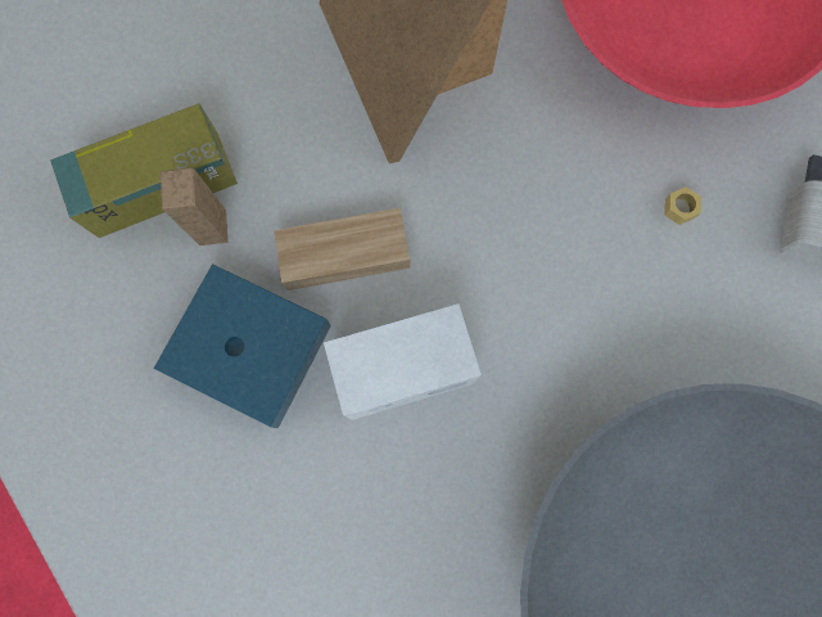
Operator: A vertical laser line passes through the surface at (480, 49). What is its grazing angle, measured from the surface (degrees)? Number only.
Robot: 0
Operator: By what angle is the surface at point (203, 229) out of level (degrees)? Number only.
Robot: 90
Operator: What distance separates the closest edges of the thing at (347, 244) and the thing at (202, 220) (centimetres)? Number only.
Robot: 2.7
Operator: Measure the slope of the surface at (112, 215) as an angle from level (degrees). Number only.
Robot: 90
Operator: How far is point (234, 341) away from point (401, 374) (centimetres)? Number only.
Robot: 9.0
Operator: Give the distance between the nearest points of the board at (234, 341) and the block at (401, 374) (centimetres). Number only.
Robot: 0.8
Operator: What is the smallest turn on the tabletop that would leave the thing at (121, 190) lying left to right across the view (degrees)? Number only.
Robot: 23
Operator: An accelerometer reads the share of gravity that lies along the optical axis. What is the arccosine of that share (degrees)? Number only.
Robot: 12
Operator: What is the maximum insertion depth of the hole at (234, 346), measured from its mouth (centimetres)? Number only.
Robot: 0.6
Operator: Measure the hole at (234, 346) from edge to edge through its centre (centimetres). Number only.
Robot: 1.0
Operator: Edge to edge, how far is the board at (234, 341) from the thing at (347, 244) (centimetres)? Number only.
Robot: 0.7
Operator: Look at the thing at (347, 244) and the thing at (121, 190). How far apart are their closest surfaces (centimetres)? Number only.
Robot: 4.0
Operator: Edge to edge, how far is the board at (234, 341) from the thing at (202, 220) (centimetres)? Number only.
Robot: 1.6
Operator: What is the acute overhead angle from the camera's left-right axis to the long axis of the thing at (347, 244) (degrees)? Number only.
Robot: 11
